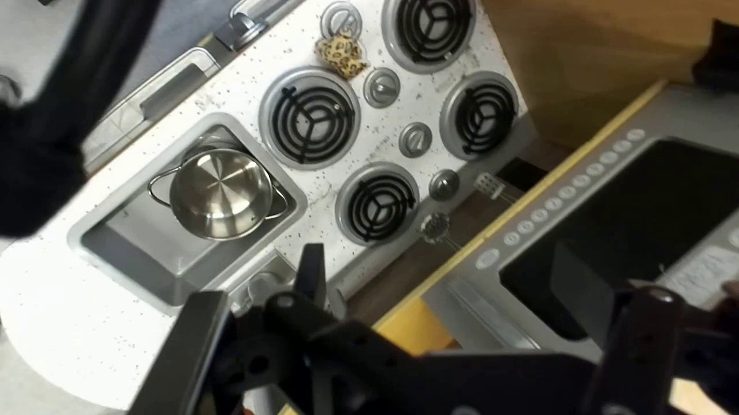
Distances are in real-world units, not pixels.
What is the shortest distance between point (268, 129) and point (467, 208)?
319mm

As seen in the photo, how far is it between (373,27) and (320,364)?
499mm

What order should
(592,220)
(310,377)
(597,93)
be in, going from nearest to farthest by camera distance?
(310,377) < (592,220) < (597,93)

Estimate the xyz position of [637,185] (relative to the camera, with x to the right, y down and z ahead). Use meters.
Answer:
(0.204, -0.018, 0.322)

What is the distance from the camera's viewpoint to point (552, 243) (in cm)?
32.9

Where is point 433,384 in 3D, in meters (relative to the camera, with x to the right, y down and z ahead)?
(0.012, 0.033, 0.079)

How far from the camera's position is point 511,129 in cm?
63.0

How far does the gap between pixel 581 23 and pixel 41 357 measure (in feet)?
2.505

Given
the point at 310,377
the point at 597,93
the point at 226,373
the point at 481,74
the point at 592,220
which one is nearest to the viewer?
the point at 226,373

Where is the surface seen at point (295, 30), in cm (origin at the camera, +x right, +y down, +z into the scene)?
(-8.6, -21.0, 49.6)

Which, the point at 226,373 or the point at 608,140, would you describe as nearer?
the point at 226,373

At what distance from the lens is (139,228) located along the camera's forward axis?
0.573m

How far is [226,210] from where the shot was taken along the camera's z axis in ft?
1.860

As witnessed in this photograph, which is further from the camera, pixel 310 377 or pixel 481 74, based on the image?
pixel 481 74

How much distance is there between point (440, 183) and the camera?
641 millimetres

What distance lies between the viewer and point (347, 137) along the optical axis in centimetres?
55.5

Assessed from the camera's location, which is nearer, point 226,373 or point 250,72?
point 226,373

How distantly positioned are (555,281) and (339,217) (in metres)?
0.481

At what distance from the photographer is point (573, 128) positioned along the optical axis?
1.794 feet

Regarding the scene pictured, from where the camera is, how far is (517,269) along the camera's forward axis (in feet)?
1.076

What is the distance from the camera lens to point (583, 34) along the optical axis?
429 millimetres

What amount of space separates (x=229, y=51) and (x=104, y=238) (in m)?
0.291

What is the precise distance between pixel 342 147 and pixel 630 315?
18.89 inches
